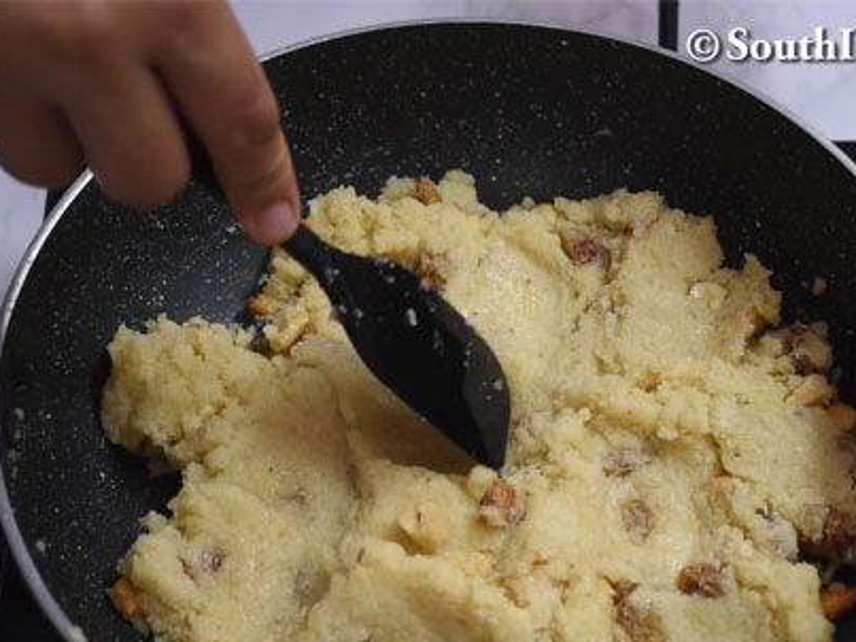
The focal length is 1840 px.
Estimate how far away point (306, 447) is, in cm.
52.1
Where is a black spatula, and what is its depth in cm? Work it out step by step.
Pixel: (406, 341)
Opposite edges: (194, 145), (504, 434)
Apparent size = √((504 - 194)² + (434 - 145)²) = 424 px
Real size ≈ 11.5 cm
Distance from the camera = focal length · real size / apparent size = 1840 · 11.5 / 424 = 49.9 cm
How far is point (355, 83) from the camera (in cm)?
56.3
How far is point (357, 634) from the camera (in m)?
0.477
